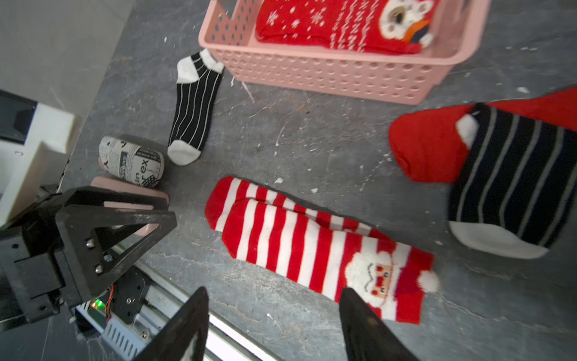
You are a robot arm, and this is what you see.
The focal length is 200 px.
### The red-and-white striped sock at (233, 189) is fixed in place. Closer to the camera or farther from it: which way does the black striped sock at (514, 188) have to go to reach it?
farther

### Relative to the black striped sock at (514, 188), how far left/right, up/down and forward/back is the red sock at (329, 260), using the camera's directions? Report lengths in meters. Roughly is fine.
left by 0.17 metres, down by 0.08 metres and forward by 0.04 metres

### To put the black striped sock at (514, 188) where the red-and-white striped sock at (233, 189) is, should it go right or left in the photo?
left

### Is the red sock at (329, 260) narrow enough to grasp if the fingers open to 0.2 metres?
yes

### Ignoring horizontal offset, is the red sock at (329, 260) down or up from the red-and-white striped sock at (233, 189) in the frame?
down

